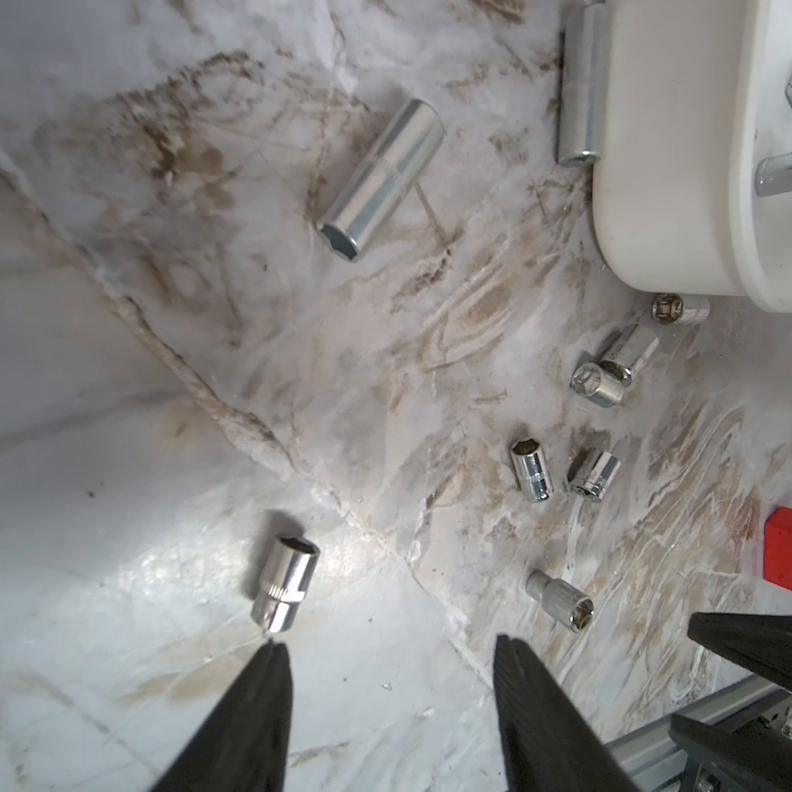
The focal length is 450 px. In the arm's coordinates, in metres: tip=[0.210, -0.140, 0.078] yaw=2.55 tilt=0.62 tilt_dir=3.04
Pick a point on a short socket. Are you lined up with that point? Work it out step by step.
Short socket: pixel (285, 582)
Where the gripper would land, going straight down: (303, 555)
Gap right in the picture ≈ -0.006 m
Gap up in the picture ≈ -0.008 m
Picture right, in the arm's axes = (cos(yaw), sin(yaw)) = (cos(2.55), sin(2.55)) = (-0.830, 0.558)
Picture up, in the arm's axes = (-sin(yaw), cos(yaw)) = (-0.558, -0.830)
Move = gap right × picture right + gap up × picture up = -0.006 × (-0.830, 0.558) + (-0.008) × (-0.558, -0.830) = (0.009, 0.003) m
Target = tip + move = (0.210, -0.140) + (0.009, 0.003) = (0.219, -0.137) m
Distance to move = √(0.009² + 0.003²) = 0.009 m
Lined up (within 0.02 m)? 0.009 < 0.02, so yes
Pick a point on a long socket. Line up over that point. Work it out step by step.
Long socket: pixel (582, 90)
Where the gripper would land, going straight down: (303, 555)
Gap right in the picture ≈ 0.118 m
Gap up in the picture ≈ 0.148 m
Picture right, in the arm's axes = (cos(yaw), sin(yaw)) = (cos(2.55), sin(2.55)) = (-0.830, 0.558)
Picture up, in the arm's axes = (-sin(yaw), cos(yaw)) = (-0.558, -0.830)
Move = gap right × picture right + gap up × picture up = 0.118 × (-0.830, 0.558) + 0.148 × (-0.558, -0.830) = (-0.181, -0.057) m
Target = tip + move = (0.210, -0.140) + (-0.181, -0.057) = (0.029, -0.197) m
Distance to move = √((-0.181)² + (-0.057)²) = 0.190 m
Lined up to begin with (within 0.02 m)? 0.190 ≥ 0.02, so no
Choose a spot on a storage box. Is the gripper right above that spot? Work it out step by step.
Storage box: pixel (674, 206)
Where the gripper would land, going straight down: (303, 555)
Gap right in the picture ≈ 0.132 m
Gap up in the picture ≈ 0.104 m
Picture right, in the arm's axes = (cos(yaw), sin(yaw)) = (cos(2.55), sin(2.55)) = (-0.830, 0.558)
Picture up, in the arm's axes = (-sin(yaw), cos(yaw)) = (-0.558, -0.830)
Move = gap right × picture right + gap up × picture up = 0.132 × (-0.830, 0.558) + 0.104 × (-0.558, -0.830) = (-0.168, -0.013) m
Target = tip + move = (0.210, -0.140) + (-0.168, -0.013) = (0.042, -0.153) m
Distance to move = √((-0.168)² + (-0.013)²) = 0.169 m
Lined up (within 0.02 m)? 0.169 ≥ 0.02, so no
